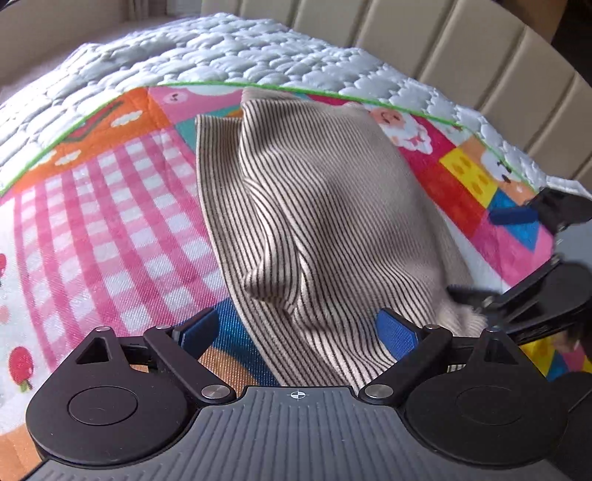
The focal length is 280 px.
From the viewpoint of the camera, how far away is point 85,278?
0.142 metres

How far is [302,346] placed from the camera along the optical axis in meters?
0.138

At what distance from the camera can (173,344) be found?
0.083 meters

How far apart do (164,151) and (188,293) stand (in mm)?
151

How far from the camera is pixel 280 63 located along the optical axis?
416 millimetres

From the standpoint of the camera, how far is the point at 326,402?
0.194ft

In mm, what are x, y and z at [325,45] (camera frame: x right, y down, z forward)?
(72, -504, 572)

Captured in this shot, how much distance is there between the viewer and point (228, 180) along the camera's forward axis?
170 millimetres

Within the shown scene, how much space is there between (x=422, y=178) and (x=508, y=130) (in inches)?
20.36

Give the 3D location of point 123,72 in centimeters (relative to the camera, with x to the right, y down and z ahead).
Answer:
(-29.2, -28.6, 32.8)

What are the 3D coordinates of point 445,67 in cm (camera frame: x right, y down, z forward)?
(37.1, -44.2, 51.6)

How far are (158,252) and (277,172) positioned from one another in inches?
3.88

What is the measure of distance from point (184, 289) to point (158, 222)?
2.45 inches

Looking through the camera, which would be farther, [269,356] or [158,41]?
[158,41]

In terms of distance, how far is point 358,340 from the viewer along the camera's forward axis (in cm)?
14.1

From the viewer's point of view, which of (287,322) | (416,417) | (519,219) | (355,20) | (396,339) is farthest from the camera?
(355,20)

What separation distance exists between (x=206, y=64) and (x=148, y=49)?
0.551 ft

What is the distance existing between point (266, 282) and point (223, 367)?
5.5cm

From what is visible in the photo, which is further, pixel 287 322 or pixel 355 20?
pixel 355 20

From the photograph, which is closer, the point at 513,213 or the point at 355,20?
the point at 513,213

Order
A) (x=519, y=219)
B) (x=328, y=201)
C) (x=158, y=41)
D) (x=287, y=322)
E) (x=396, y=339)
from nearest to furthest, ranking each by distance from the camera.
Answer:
(x=396, y=339) → (x=287, y=322) → (x=328, y=201) → (x=519, y=219) → (x=158, y=41)

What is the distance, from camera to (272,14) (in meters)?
0.591

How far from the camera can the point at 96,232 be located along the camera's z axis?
0.545ft
